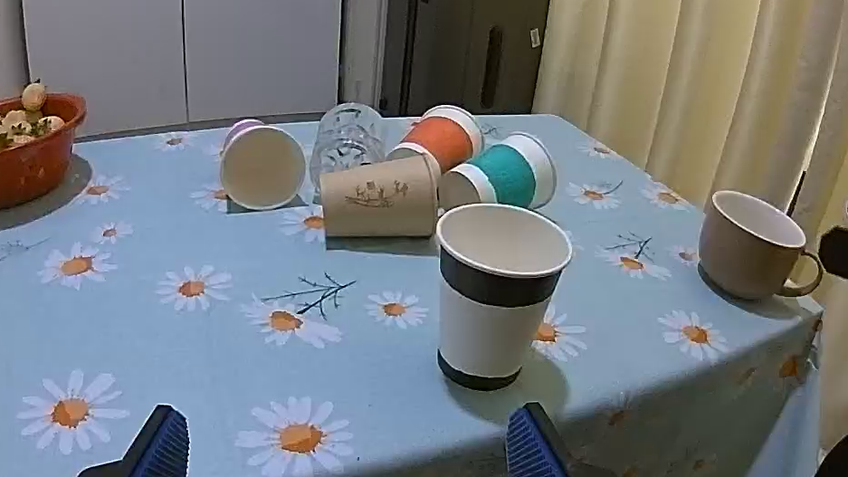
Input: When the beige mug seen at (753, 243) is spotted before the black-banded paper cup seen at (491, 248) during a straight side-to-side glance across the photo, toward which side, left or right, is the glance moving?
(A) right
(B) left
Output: (B)
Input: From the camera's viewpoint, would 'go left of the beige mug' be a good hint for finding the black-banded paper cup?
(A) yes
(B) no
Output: (A)
